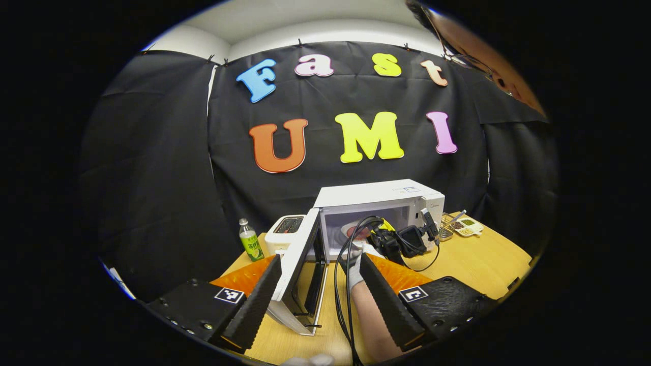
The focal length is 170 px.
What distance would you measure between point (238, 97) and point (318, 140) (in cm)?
54.6

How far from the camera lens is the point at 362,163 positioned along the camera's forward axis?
774mm

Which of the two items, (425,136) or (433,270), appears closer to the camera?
(433,270)

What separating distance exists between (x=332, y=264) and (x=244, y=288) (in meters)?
0.464

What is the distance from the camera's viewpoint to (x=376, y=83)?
699mm

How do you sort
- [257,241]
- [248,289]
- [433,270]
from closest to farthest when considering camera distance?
[248,289]
[433,270]
[257,241]

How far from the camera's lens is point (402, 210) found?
0.480 m

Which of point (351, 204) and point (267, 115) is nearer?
point (351, 204)

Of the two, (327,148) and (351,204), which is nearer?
(351,204)

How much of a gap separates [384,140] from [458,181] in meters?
0.544

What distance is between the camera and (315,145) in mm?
753

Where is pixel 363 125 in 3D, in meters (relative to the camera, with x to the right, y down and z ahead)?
(0.190, -0.339, 0.745)

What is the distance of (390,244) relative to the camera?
10.99 inches

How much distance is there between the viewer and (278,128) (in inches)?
28.72

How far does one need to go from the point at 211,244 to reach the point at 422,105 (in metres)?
1.443

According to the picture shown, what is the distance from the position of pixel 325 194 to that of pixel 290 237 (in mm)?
205

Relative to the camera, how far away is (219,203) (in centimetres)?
72.6

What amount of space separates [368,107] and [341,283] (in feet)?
2.847

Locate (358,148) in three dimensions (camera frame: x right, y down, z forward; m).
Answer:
(0.161, -0.205, 0.763)

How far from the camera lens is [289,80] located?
68.7 centimetres

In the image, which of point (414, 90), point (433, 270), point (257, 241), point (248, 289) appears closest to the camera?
point (248, 289)

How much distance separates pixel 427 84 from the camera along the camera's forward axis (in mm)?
644

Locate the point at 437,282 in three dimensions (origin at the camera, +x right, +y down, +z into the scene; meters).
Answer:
(0.070, 0.069, 0.066)
